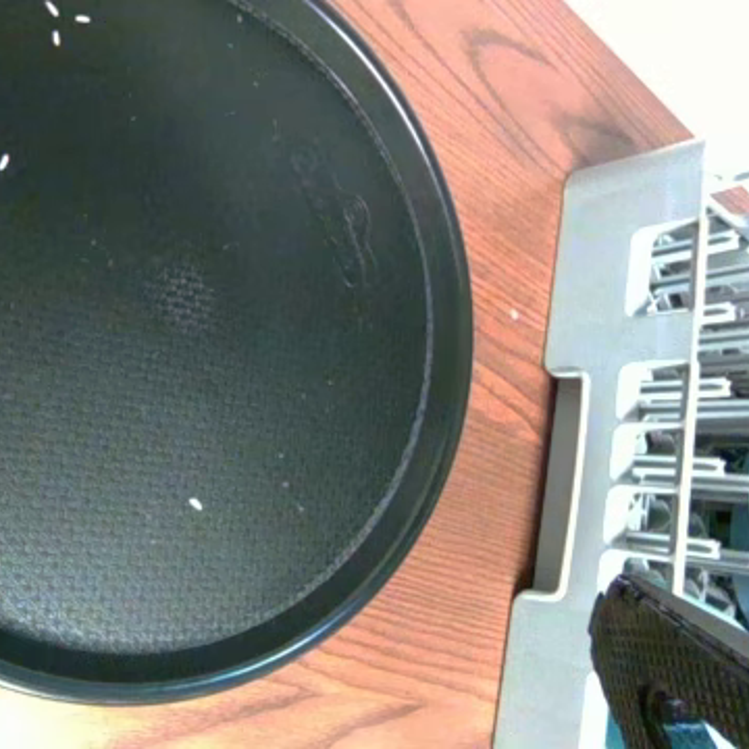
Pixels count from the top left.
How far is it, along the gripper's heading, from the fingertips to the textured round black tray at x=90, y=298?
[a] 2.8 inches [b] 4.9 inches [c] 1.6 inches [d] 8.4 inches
[d] 8.4 inches
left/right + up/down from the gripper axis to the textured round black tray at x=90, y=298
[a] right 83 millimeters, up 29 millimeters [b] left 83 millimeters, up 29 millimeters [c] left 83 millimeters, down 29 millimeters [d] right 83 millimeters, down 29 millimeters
[c] left 83 millimeters, down 29 millimeters
